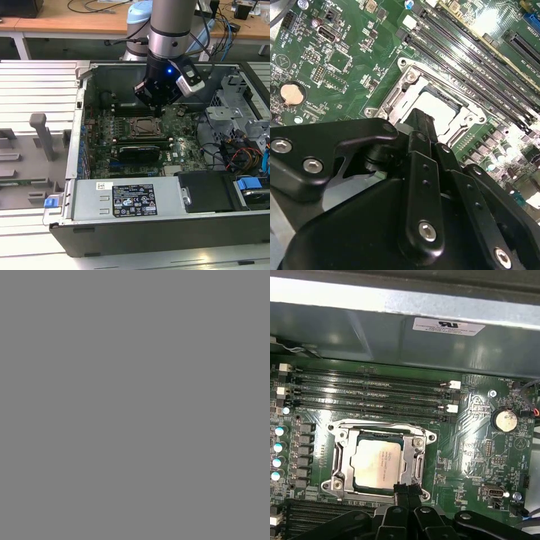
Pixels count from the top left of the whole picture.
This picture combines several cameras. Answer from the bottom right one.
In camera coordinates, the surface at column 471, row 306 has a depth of 0.068 metres.
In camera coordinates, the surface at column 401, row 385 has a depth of 0.215 metres.
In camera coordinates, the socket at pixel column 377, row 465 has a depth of 0.209 metres.
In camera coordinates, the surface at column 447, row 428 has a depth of 0.221 metres.
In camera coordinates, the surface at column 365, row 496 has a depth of 0.216 metres.
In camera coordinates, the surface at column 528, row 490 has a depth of 0.240 metres.
